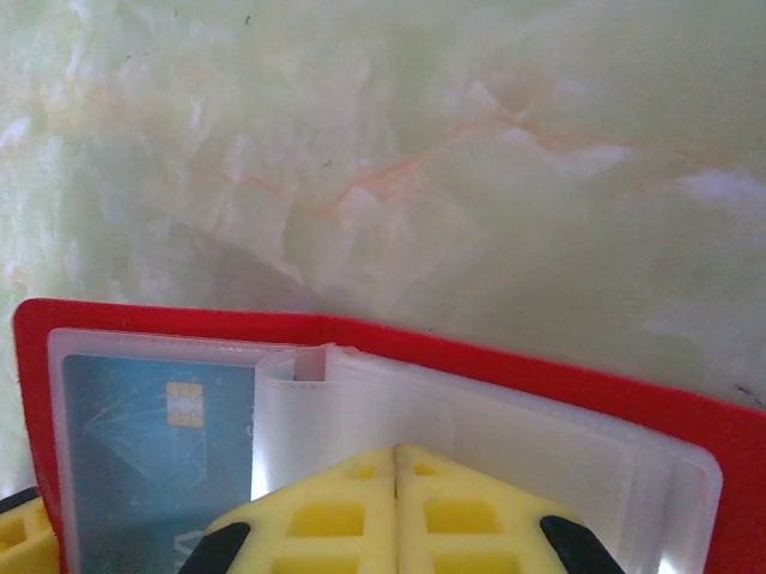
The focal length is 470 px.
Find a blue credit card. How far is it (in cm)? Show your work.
Pixel: (158, 429)
Edge pixels: (71, 464), (251, 464)
Size in pixels = 251 - 71 = 180 px
Actual size ≈ 4.4 cm
Depth = focal length * actual size / size in pixels = 470 * 4.4 / 180 = 11.5 cm
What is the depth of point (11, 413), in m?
0.213
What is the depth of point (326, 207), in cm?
10.8
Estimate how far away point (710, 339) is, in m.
0.072
